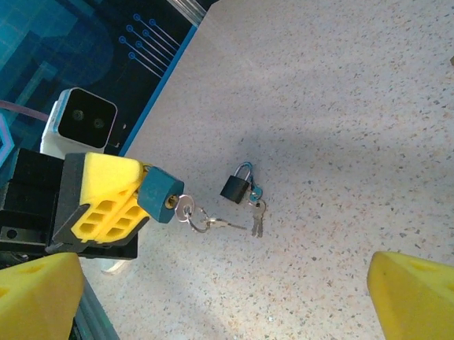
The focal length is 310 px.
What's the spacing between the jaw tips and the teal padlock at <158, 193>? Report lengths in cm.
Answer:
around 8 cm
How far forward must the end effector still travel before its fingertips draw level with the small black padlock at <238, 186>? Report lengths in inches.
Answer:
around 9 in
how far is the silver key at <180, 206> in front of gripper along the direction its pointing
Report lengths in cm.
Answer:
around 6 cm
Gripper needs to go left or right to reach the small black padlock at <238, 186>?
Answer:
right
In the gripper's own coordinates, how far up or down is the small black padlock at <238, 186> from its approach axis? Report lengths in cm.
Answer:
12 cm down
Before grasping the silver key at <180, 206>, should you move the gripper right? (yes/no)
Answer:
no
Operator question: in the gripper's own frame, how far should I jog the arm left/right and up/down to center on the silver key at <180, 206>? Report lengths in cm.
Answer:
2 cm left and 2 cm down
